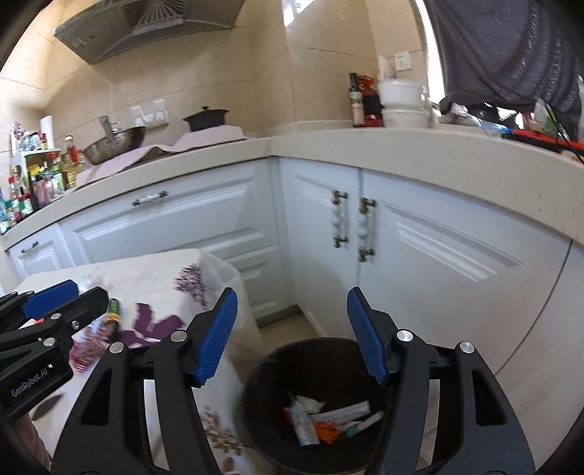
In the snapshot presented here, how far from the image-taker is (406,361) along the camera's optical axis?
61 millimetres

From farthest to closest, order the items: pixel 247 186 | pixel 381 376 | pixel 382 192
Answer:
pixel 247 186 > pixel 382 192 > pixel 381 376

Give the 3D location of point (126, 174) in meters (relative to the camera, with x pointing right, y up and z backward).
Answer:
(-0.476, 0.176, -0.496)

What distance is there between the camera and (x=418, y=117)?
1.958ft

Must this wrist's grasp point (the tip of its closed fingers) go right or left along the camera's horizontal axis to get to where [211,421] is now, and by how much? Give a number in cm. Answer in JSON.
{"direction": "left", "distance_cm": 10.3}

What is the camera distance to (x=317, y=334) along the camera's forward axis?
0.838 metres

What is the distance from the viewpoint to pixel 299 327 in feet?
2.911

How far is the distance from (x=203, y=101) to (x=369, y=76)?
82.5 cm

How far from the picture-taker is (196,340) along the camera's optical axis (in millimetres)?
75

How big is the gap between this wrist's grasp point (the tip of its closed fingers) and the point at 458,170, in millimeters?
195

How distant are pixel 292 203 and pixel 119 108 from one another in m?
1.074

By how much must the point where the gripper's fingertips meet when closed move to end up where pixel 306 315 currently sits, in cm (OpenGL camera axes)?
(5.1, -28.3, -73.3)

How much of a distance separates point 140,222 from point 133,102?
77.3 cm

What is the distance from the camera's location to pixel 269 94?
0.872 m

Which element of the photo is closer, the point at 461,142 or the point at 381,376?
the point at 381,376

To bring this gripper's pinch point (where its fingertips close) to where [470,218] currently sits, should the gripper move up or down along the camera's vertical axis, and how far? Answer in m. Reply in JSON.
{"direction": "up", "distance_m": 0.056}

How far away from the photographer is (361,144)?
0.972 ft

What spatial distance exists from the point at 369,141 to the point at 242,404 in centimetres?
42.9

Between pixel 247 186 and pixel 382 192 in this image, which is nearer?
pixel 382 192

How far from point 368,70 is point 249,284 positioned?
40.74 inches

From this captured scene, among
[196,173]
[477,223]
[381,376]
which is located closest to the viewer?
[381,376]

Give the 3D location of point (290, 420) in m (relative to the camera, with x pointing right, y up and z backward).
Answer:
(-0.006, -0.364, -0.334)

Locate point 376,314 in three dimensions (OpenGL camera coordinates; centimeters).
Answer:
(3.7, -3.5, -9.1)

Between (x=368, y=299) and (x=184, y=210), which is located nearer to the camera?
(x=368, y=299)

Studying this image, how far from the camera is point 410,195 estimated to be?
0.900ft

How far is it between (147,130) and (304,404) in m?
1.285

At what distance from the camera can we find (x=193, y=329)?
8.1 centimetres
